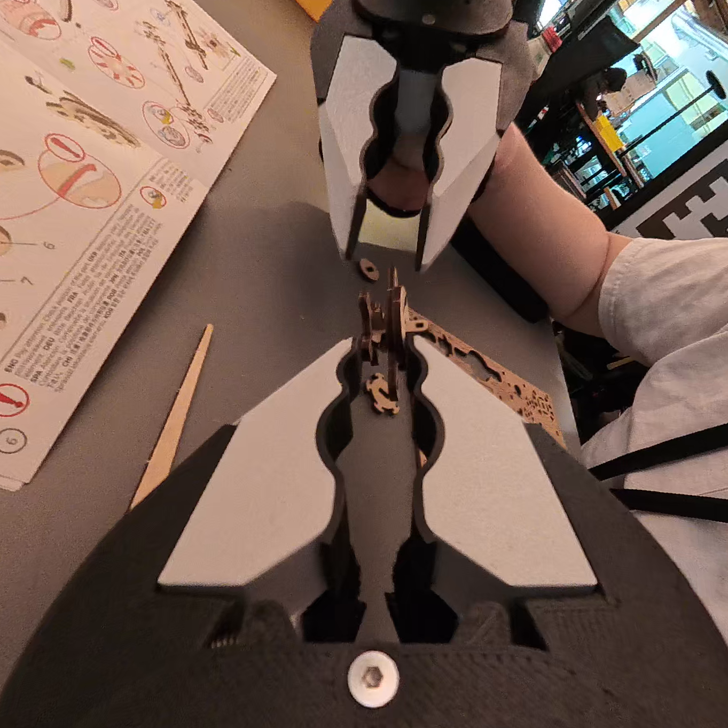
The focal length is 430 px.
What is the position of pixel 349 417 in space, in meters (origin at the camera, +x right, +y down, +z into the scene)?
(-0.003, 0.014, 0.107)

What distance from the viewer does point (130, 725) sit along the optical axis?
47 millimetres

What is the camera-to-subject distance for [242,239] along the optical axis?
0.689ft

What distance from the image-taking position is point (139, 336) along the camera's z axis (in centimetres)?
15.3

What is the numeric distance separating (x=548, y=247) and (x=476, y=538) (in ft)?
1.179

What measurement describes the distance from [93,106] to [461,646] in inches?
8.92

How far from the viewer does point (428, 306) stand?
302 mm

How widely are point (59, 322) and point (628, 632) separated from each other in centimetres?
15.1

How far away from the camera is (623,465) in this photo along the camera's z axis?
0.331 meters

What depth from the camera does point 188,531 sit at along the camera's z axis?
7.3 centimetres

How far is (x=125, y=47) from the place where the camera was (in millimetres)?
216

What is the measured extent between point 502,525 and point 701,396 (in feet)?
1.120

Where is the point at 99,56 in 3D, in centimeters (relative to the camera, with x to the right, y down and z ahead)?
(-11.5, -13.3, 20.0)

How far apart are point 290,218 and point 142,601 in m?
0.214

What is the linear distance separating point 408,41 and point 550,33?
74.8cm

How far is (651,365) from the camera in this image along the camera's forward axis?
0.378 meters

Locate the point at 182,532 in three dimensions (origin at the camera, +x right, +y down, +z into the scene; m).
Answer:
(-0.030, 0.028, 0.073)

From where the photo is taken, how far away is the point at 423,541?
74mm
